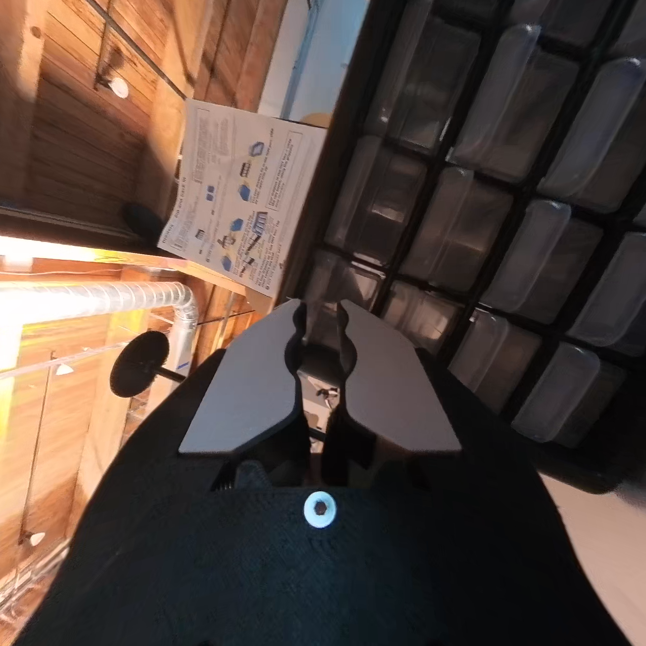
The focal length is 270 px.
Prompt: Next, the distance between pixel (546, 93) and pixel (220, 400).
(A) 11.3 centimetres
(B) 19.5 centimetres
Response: (B)

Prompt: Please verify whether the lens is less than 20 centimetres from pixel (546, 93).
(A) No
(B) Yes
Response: (B)

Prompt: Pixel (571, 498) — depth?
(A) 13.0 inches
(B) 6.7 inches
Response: (B)

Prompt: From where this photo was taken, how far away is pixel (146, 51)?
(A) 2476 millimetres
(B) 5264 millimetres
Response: (A)

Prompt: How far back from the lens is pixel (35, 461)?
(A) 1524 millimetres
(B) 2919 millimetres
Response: (B)

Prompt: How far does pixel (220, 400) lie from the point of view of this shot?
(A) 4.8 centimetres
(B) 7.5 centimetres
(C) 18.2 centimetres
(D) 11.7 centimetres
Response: (B)

